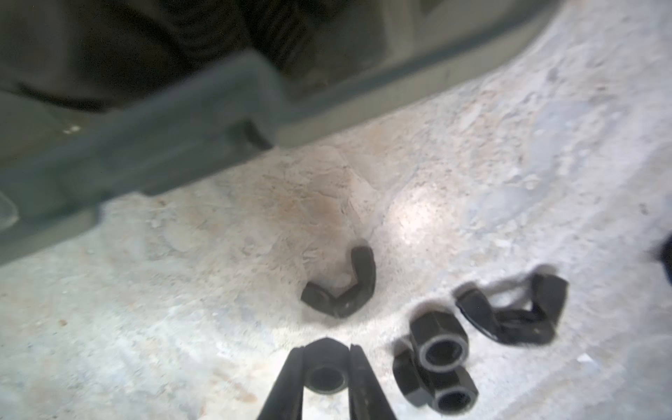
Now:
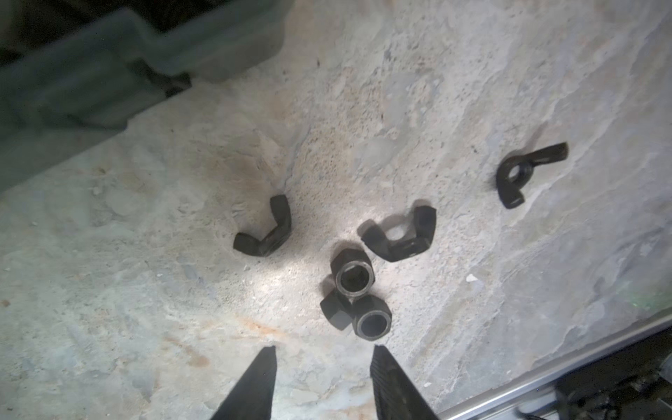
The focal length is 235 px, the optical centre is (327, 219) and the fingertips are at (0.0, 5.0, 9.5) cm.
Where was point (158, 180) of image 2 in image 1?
[223, 217]
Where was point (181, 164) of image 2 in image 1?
[250, 201]
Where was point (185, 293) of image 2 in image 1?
[240, 334]
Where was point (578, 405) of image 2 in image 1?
out of view
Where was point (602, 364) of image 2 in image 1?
out of view
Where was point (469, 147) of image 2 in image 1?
[636, 206]
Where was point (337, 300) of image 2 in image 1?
[416, 371]
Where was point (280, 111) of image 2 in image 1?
[382, 145]
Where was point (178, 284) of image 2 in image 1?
[233, 325]
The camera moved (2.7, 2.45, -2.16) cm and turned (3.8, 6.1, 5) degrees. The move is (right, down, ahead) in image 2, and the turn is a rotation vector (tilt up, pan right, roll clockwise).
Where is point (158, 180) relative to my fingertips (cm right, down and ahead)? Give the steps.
Same point in image 1: (223, 217)
Lens distortion: small
Without the rotation = (223, 217) rotated by (-3.8, -6.1, -5) degrees = (192, 244)
Shift in y = 244 - 180 = 64 px
Pixels from centre = 244 - 219 = 25 px
Depth = (focal length · move down - pixels from centre · move ahead) / shift = (235 · 2.45 - 25 · (-2.16)) / 64 = (575.75 - (-54)) / 64 = 629.75 / 64 = 9.8 cm
Right of the camera = (x - centre x) · depth / focal length = (158 - 327) · 9.8 / 235 = -7.0 cm
Down from the camera = (y - centre y) · depth / focal length = (180 - 219) · 9.8 / 235 = -1.6 cm
From the fingertips = (right, down, depth) - fingertips = (-7.0, -1.6, 9.8) - (0.0, 5.0, 9.5) = (-7.0, -6.6, 0.3) cm
Between the fingers? no
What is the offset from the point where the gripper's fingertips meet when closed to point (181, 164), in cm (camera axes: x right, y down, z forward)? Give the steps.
Same point in image 1: (250, 201)
Lens distortion: small
Without the rotation = (250, 201) rotated by (-3.8, -6.1, -5) degrees = (221, 224)
Shift in y = 224 - 164 = 60 px
Pixels from centre = 224 - 219 = 5 px
Depth = (focal length · move down - pixels from centre · move ahead) / shift = (235 · 2.45 - 5 · (-2.16)) / 60 = (575.75 - (-10.8)) / 60 = 586.55 / 60 = 9.8 cm
Right of the camera = (x - centre x) · depth / focal length = (181 - 327) · 9.8 / 235 = -6.1 cm
Down from the camera = (y - centre y) · depth / focal length = (164 - 219) · 9.8 / 235 = -2.3 cm
From the fingertips = (right, down, depth) - fingertips = (-6.1, -2.3, 9.8) - (0.0, 5.0, 9.5) = (-6.1, -7.3, 0.3) cm
Between the fingers? no
